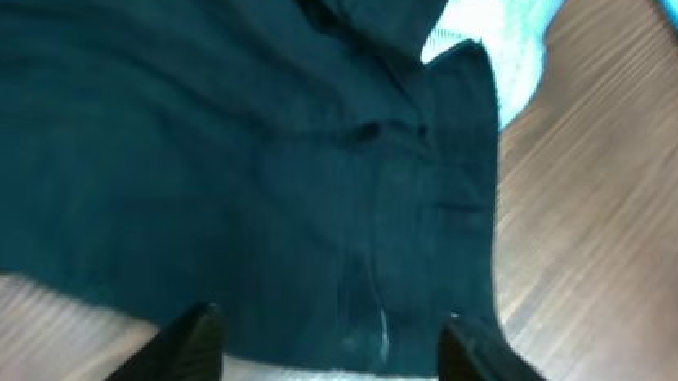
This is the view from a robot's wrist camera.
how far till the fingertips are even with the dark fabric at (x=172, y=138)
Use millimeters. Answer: 248 millimeters
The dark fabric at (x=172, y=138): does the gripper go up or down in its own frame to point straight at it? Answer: Down
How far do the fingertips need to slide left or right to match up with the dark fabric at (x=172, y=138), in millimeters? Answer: Left 108 millimeters
